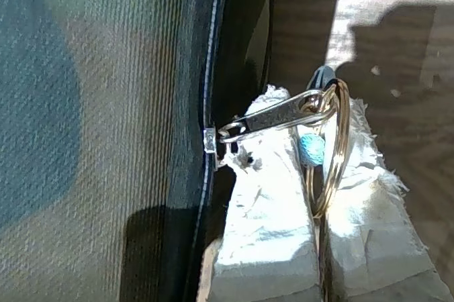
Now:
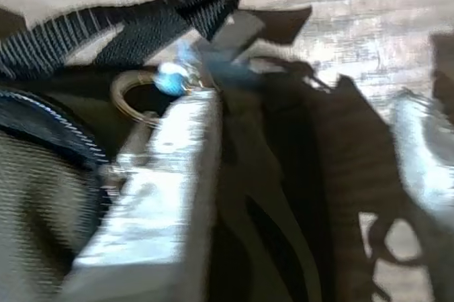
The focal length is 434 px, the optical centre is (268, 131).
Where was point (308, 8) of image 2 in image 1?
out of view
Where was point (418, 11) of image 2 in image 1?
out of view
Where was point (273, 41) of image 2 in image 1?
out of view
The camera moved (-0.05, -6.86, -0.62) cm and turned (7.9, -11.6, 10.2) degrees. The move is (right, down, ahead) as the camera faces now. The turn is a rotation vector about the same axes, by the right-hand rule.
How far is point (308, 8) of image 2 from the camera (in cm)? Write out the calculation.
Match in image 1: out of view, so can't triangulate
Depth ~ 25.6 cm
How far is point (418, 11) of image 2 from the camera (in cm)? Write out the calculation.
Match in image 1: out of view, so can't triangulate
Depth ~ 24.0 cm
